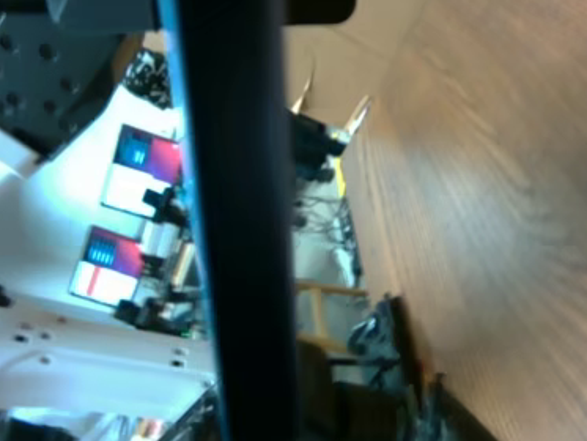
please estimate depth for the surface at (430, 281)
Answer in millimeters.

Approximately 534mm.

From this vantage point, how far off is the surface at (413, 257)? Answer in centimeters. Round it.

Approximately 59cm.

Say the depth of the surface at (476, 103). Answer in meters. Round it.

Approximately 0.56m.

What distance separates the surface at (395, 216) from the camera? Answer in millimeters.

Approximately 660mm.

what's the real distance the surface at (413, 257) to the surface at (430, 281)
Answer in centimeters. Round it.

Approximately 6cm.

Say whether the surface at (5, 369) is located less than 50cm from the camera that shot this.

Yes.

